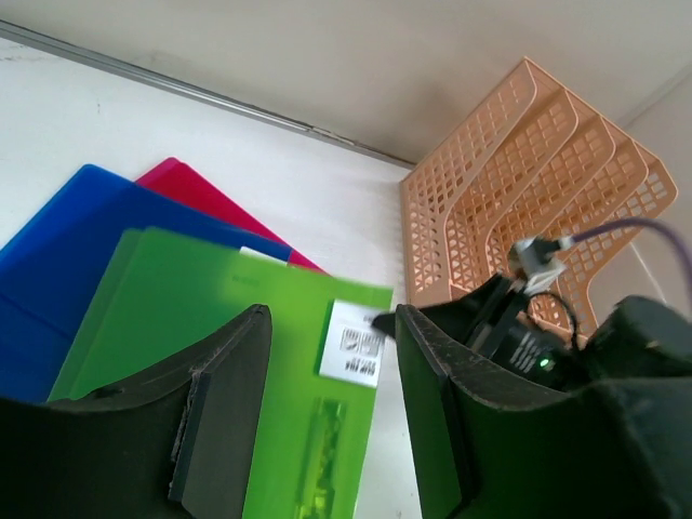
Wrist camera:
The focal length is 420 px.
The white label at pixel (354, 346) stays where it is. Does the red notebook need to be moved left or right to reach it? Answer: right
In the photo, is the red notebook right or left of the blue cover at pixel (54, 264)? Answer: right
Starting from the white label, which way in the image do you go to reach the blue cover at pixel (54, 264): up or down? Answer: up
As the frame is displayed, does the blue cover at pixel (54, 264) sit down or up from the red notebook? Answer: down
